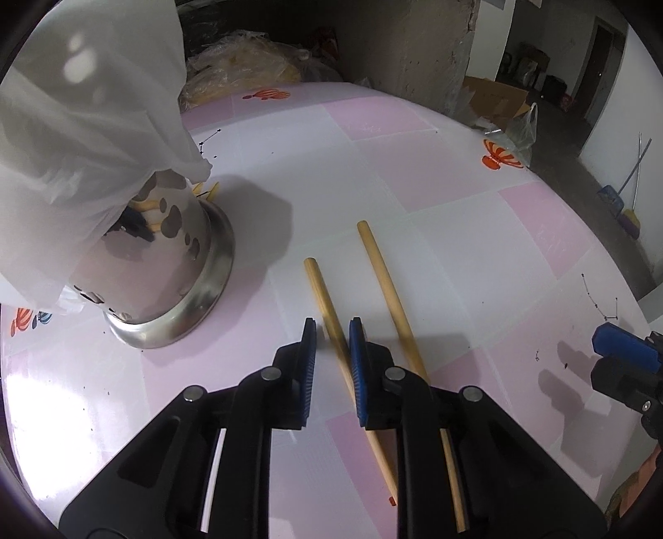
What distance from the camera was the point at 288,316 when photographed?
134mm

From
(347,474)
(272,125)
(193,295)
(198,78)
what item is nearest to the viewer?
(347,474)

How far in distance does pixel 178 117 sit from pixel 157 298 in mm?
89

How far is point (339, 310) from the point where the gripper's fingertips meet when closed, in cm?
1.1

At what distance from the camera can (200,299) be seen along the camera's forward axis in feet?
0.427

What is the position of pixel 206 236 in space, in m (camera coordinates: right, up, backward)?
(-0.075, 0.016, -0.138)

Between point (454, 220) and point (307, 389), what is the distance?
0.497 feet

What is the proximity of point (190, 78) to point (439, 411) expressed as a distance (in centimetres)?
43.5

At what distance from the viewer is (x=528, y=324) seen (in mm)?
128

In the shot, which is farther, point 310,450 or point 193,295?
point 193,295

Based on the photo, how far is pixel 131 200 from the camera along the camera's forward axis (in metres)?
0.072

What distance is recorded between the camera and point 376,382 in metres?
0.075

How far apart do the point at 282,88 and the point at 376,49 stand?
17.8cm

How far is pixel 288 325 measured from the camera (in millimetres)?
131

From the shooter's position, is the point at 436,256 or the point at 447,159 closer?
the point at 436,256

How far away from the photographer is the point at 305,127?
226mm

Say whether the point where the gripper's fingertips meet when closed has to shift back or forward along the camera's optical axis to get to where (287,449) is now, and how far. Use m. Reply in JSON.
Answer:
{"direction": "back", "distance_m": 0.032}

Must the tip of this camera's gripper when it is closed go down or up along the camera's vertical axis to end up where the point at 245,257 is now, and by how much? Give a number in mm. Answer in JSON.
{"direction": "up", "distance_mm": 39}

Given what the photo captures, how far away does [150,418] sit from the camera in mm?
98

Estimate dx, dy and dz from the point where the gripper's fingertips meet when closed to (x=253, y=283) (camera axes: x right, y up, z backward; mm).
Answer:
(-46, 23, -13)

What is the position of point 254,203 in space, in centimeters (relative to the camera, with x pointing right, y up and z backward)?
(-5.7, 4.3, -17.4)

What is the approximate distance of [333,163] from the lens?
19.7 cm

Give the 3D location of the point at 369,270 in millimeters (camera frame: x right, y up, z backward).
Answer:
(21, -4, -148)

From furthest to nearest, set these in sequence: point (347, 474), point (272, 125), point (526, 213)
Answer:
point (272, 125)
point (526, 213)
point (347, 474)

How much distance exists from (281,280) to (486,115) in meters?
0.859

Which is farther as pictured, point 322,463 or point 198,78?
point 198,78

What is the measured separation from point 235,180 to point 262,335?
0.127 m
